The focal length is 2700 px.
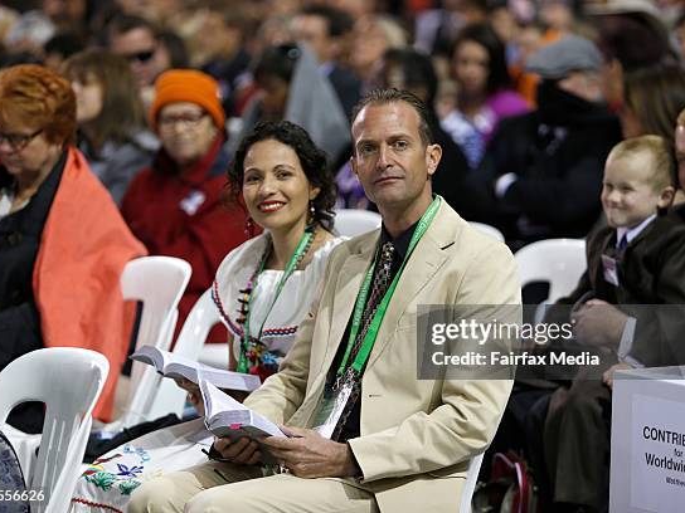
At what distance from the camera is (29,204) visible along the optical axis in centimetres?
1028

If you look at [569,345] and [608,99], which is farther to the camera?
[608,99]

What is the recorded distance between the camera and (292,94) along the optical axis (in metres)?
14.8

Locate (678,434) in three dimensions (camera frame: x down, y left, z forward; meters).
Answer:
(0.47, -0.88, 7.11)

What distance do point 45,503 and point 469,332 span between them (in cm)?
155

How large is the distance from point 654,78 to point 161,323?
2.21 metres

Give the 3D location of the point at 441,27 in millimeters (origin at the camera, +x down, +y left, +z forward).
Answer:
(-1906, -820, 22420)

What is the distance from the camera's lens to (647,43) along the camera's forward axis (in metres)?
13.0

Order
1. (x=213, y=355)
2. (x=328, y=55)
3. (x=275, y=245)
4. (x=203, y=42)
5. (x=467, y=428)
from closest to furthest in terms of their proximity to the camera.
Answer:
(x=467, y=428) < (x=275, y=245) < (x=213, y=355) < (x=328, y=55) < (x=203, y=42)

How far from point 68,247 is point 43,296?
0.91 feet

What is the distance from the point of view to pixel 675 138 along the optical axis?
9037 millimetres

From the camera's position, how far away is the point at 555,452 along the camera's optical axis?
8.65m

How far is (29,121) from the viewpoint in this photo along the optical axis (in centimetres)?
1020

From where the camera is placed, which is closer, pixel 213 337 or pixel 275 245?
pixel 275 245

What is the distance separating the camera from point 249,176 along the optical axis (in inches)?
340

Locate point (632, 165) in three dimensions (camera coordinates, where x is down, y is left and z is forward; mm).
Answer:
(-303, -965, 8983)

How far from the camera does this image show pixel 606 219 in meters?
9.69

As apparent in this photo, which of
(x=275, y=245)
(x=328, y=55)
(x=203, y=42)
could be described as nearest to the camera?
(x=275, y=245)

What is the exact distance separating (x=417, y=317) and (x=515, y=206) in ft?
17.2

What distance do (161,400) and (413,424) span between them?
3111mm

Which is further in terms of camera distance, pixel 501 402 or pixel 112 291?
pixel 112 291

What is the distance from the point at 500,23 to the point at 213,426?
14628mm

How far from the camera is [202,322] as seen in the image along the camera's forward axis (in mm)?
9845
